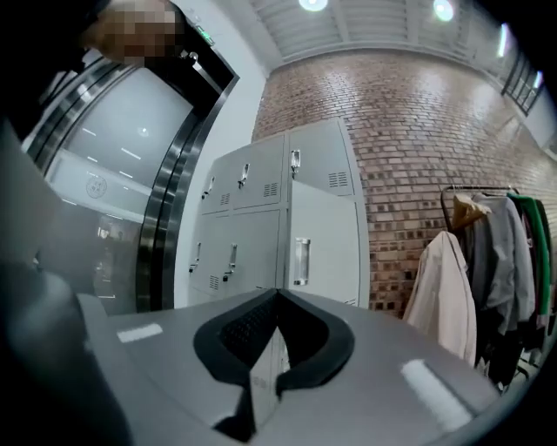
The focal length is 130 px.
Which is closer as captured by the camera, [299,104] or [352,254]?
[352,254]

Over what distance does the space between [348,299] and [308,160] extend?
55.3cm

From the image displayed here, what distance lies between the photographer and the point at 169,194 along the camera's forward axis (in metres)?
0.711

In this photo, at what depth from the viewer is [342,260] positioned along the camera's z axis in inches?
13.82

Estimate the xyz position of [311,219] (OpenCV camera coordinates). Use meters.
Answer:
(0.078, -0.008, 0.321)

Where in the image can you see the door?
[326,253]

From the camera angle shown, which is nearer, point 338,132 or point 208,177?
point 338,132

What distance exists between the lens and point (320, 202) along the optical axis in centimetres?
35.0

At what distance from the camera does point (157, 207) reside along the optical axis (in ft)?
2.290

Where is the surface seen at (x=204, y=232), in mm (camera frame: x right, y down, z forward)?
(-443, 59, 710)

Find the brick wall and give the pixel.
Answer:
(409,131)

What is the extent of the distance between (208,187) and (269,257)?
25.54 inches

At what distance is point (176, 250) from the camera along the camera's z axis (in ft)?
2.094

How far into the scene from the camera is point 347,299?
343 millimetres

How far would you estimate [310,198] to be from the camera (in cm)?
33.4

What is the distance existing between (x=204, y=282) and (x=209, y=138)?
1038 mm

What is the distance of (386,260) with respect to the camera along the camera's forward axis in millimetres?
645

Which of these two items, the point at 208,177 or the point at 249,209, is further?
the point at 208,177

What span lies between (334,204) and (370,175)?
2.292ft
